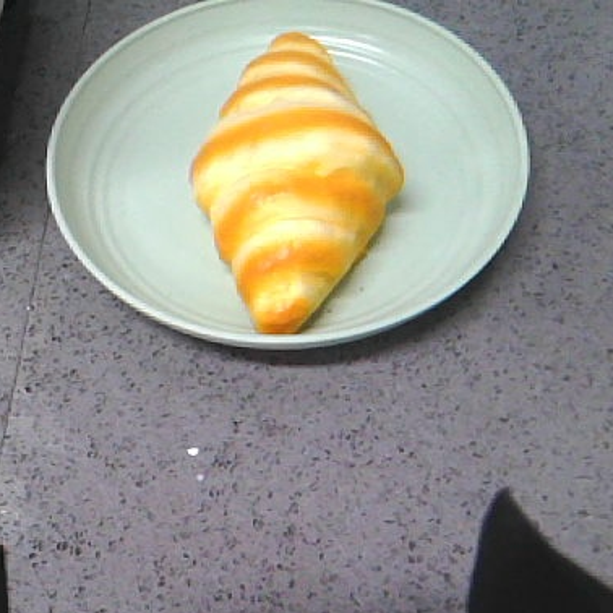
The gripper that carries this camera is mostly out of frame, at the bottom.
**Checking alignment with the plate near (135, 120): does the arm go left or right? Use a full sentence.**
The plate near (135, 120) is positioned to the gripper's left.

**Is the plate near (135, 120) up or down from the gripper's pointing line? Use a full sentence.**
For pointing at the plate near (135, 120), the required vertical shift in the gripper's frame is up.

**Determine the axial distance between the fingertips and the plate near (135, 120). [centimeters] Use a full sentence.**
Moving straight along its axis, the tool tip reaches the level of the plate near (135, 120) after 29.0 centimeters.

